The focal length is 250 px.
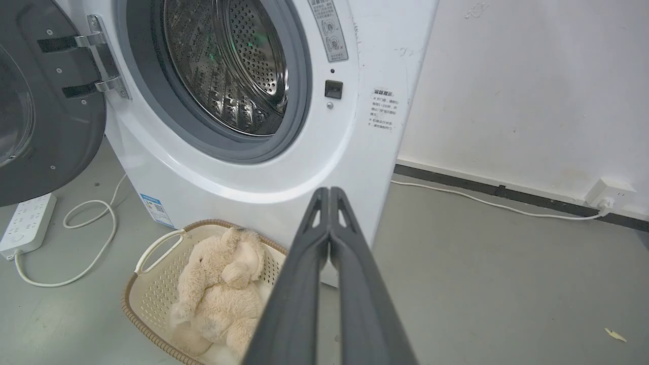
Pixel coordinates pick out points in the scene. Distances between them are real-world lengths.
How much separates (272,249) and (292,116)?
30.2 cm

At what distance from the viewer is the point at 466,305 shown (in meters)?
0.591

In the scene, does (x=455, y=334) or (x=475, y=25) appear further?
(x=475, y=25)

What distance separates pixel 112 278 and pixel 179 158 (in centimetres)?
38.5

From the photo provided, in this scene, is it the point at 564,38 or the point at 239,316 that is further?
the point at 564,38

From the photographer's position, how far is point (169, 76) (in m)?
0.480

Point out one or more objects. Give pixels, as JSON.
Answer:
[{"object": "white power strip", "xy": [25, 223]}]

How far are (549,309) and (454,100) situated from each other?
61.2 centimetres

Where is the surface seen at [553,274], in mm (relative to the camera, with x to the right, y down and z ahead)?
(643, 261, 654)

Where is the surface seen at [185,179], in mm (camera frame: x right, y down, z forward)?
(-291, -1, 526)

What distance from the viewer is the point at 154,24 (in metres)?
0.417

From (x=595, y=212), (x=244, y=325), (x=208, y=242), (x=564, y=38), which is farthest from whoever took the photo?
(x=595, y=212)

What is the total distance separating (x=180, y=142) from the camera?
1.620ft

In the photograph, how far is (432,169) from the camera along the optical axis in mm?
905

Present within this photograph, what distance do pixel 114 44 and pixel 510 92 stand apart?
93.0 cm

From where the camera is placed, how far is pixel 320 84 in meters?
0.323

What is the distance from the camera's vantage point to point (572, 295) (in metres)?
0.606

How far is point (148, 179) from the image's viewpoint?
1.917 ft
